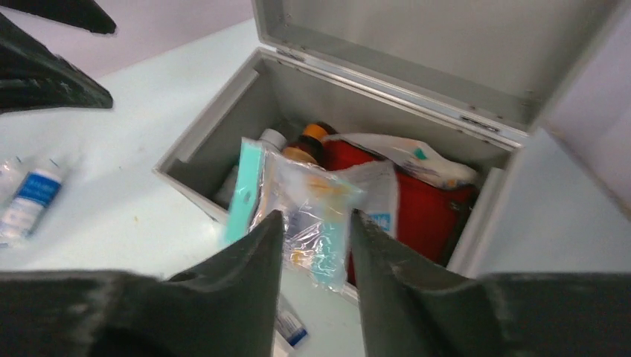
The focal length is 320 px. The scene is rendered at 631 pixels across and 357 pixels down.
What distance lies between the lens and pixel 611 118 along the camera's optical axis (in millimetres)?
306

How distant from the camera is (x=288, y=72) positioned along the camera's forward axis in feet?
1.058

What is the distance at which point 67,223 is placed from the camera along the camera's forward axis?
395 millimetres

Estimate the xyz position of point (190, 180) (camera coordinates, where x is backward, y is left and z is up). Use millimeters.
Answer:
(-300, 120, 0)

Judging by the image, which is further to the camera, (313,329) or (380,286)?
(313,329)

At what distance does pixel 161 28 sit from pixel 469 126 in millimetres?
522

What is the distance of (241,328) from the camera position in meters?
0.067

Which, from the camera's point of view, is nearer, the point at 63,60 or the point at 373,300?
the point at 373,300

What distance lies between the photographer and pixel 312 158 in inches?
13.17

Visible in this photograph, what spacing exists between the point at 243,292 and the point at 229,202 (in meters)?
0.265

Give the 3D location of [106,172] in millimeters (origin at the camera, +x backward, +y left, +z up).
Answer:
(-422, 282, 9)

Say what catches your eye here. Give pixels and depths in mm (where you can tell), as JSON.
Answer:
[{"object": "teal strip", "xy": [245, 190]}, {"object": "red pouch", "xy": [425, 209], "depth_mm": 293}]

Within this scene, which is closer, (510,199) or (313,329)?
(313,329)

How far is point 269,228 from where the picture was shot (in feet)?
0.382

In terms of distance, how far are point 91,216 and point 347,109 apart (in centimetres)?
34.2

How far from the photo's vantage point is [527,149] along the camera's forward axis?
1.188 ft

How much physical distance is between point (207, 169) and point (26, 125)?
376 mm

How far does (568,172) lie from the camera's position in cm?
34.5
